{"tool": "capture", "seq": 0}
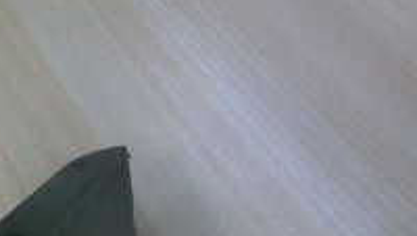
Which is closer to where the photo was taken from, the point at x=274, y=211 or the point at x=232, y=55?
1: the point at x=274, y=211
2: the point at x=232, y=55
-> 1
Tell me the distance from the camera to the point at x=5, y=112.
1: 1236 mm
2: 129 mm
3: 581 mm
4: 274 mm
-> 2
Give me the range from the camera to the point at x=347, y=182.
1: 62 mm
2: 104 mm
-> 2
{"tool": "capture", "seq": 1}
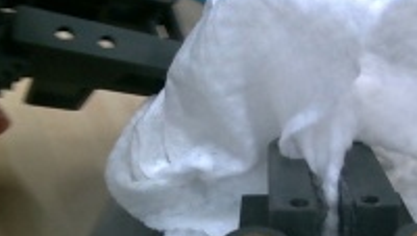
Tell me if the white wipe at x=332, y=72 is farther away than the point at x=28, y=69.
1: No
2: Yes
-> 1
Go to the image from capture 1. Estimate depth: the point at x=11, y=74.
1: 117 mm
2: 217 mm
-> 1
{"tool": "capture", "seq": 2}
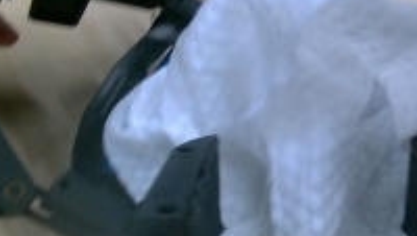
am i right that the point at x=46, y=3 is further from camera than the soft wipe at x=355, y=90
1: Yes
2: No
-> 1
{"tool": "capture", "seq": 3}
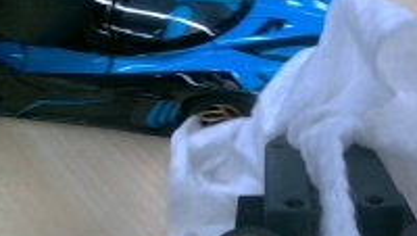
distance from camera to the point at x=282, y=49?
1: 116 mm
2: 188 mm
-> 1
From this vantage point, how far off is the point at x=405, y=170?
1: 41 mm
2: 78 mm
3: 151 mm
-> 2
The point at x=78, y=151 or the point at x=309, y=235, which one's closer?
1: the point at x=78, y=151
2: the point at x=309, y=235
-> 2
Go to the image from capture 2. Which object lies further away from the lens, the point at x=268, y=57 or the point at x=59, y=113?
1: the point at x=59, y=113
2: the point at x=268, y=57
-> 1
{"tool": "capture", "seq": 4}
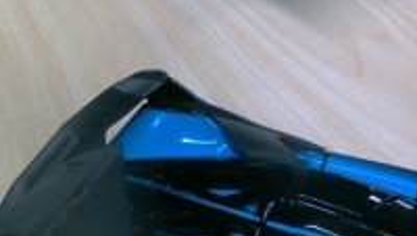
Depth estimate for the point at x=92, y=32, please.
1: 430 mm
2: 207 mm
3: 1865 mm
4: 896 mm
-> 2
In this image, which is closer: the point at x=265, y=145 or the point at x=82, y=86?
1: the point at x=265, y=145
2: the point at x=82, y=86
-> 1
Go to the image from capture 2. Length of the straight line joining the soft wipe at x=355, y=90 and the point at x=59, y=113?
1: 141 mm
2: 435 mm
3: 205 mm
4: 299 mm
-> 1
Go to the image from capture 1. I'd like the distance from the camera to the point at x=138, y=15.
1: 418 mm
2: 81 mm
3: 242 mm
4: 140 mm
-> 4
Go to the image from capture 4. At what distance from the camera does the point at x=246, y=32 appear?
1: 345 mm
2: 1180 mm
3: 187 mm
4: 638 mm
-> 3
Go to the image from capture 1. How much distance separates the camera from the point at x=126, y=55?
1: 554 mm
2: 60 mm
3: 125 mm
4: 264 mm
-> 3
